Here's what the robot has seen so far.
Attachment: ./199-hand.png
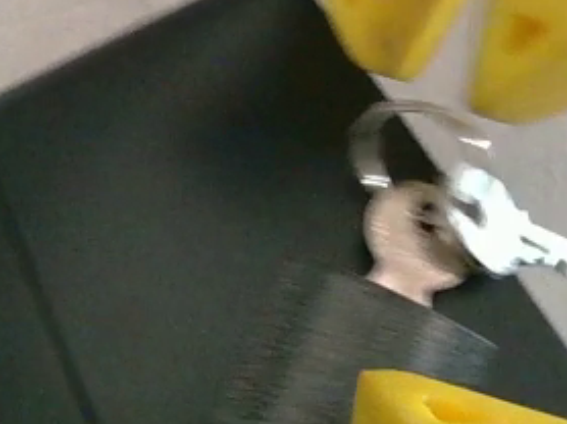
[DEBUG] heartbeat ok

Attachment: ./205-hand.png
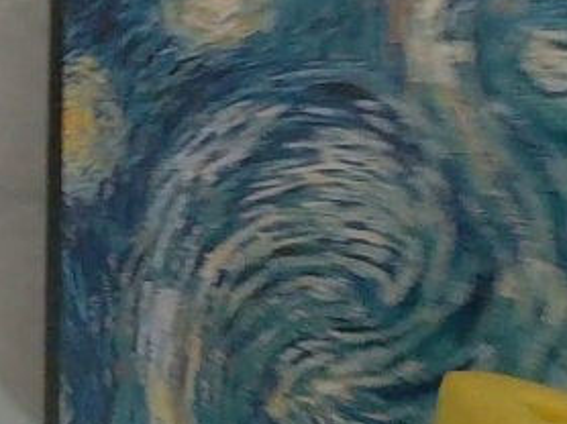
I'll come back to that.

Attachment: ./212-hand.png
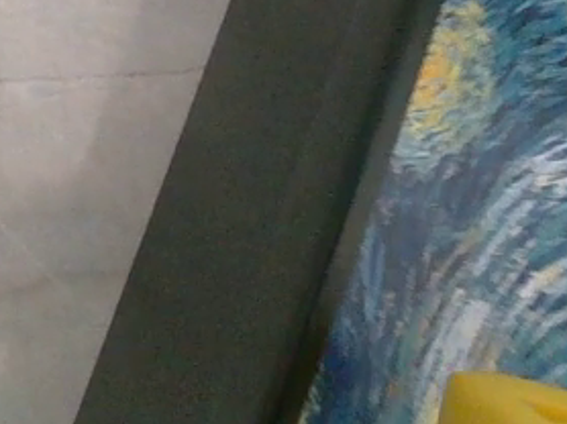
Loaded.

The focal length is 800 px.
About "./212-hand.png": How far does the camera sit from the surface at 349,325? 4.2 inches.
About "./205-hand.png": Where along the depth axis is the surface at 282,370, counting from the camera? 4.9 inches.
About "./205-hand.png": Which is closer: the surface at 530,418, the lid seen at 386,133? The surface at 530,418.
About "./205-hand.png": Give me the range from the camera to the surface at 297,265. 4.8 inches.
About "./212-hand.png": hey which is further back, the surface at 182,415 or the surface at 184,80 The surface at 184,80.
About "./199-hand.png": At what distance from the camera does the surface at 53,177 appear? 5.5 inches.
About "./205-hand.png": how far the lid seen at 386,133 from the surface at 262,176 0.8 inches.
